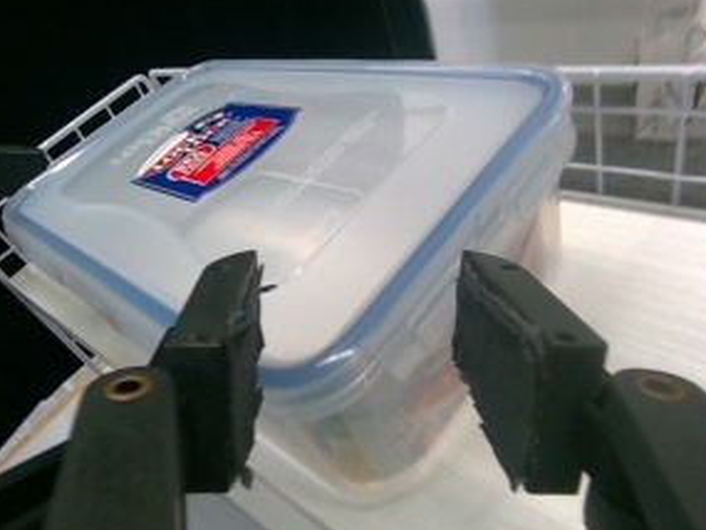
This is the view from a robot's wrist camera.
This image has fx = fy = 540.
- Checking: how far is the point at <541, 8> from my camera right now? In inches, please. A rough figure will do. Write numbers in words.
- sixty-two inches
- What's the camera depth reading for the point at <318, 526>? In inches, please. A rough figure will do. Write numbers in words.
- thirteen inches
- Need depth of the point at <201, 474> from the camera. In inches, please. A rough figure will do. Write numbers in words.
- three inches
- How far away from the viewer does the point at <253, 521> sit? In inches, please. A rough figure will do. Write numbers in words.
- fifteen inches
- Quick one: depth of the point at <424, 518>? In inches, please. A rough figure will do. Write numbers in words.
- thirteen inches
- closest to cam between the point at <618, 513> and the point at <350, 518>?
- the point at <618, 513>
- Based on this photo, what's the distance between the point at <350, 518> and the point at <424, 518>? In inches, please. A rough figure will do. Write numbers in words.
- two inches
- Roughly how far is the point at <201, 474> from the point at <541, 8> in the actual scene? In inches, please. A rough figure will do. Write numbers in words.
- seventy inches
